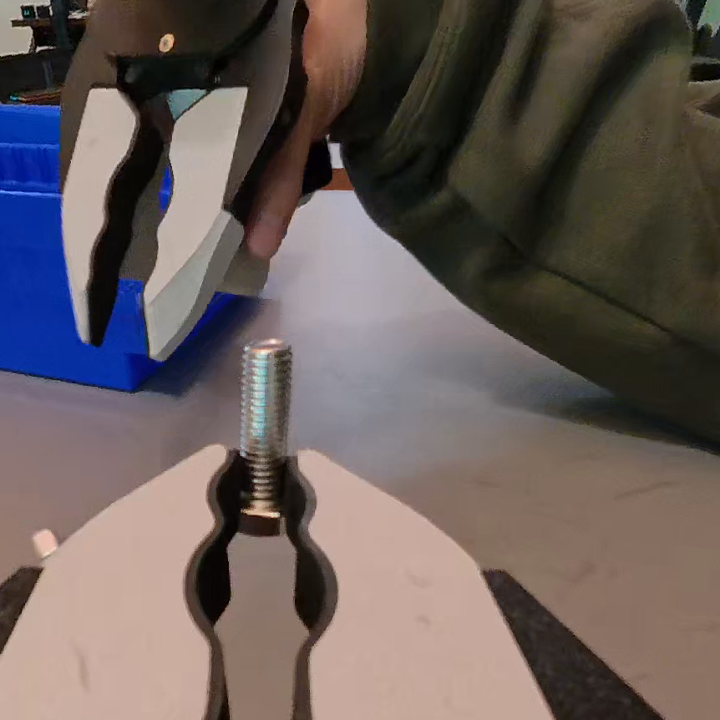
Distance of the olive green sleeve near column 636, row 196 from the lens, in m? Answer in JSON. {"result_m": 0.288}
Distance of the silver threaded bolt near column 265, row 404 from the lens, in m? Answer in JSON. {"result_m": 0.126}
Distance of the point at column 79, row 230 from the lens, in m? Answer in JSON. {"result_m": 0.256}
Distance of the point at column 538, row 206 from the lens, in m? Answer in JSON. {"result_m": 0.296}
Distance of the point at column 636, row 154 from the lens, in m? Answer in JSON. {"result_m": 0.289}
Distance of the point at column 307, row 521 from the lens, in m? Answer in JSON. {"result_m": 0.102}
